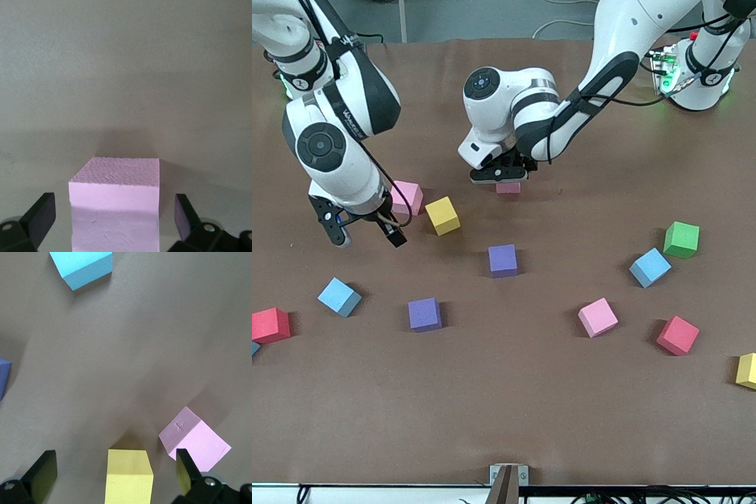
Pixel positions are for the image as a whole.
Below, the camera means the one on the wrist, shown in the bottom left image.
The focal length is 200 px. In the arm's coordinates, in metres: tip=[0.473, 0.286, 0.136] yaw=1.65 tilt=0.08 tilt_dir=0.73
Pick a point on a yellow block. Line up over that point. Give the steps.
Yellow block: pixel (129, 476)
Where the gripper would land: (117, 401)
Offset right in the picture ≈ 0.015 m
Offset up in the picture ≈ -0.081 m
Picture right, in the arm's axes = (cos(yaw), sin(yaw)) = (cos(1.65), sin(1.65)) = (-0.079, 0.997)
Picture up, in the arm's axes = (-sin(yaw), cos(yaw)) = (-0.997, -0.079)
Move = offset right × picture right + offset up × picture up = 0.015 × (-0.079, 0.997) + (-0.081) × (-0.997, -0.079) = (0.080, 0.021) m
Target = tip + move = (0.473, 0.286) + (0.080, 0.021) = (0.553, 0.307) m
Distance to move = √(0.080² + 0.021²) = 0.083 m
Already lined up (within 0.02 m)? 0.083 ≥ 0.02, so no
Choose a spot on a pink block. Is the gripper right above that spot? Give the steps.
Pink block: pixel (195, 439)
Where the gripper would land: (117, 401)
Offset right in the picture ≈ 0.100 m
Offset up in the picture ≈ -0.037 m
Picture right, in the arm's axes = (cos(yaw), sin(yaw)) = (cos(1.65), sin(1.65)) = (-0.079, 0.997)
Picture up, in the arm's axes = (-sin(yaw), cos(yaw)) = (-0.997, -0.079)
Move = offset right × picture right + offset up × picture up = 0.100 × (-0.079, 0.997) + (-0.037) × (-0.997, -0.079) = (0.029, 0.103) m
Target = tip + move = (0.473, 0.286) + (0.029, 0.103) = (0.502, 0.389) m
Distance to move = √(0.029² + 0.103²) = 0.107 m
Lined up (within 0.02 m)? 0.107 ≥ 0.02, so no
